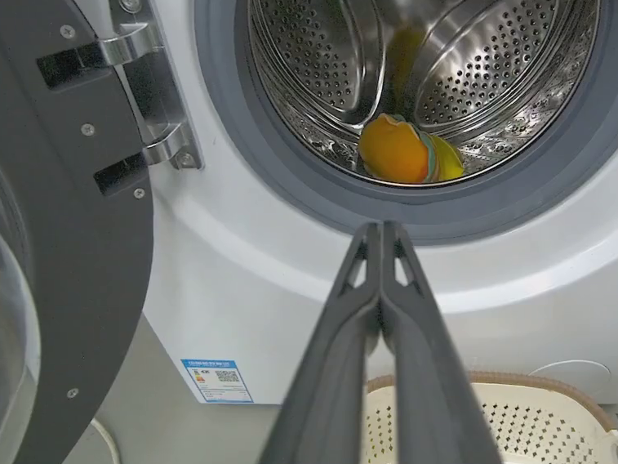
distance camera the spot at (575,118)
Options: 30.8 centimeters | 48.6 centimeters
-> 30.8 centimeters
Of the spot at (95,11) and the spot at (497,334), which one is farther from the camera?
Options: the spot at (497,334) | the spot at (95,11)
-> the spot at (497,334)
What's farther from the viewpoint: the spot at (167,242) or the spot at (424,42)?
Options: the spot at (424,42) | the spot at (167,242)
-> the spot at (424,42)
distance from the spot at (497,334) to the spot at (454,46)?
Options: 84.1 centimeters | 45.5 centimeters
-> 45.5 centimeters
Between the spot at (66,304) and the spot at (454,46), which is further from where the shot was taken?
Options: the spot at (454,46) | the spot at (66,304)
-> the spot at (454,46)
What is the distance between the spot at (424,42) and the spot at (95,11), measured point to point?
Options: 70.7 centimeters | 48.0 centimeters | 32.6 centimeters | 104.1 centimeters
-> 48.0 centimeters
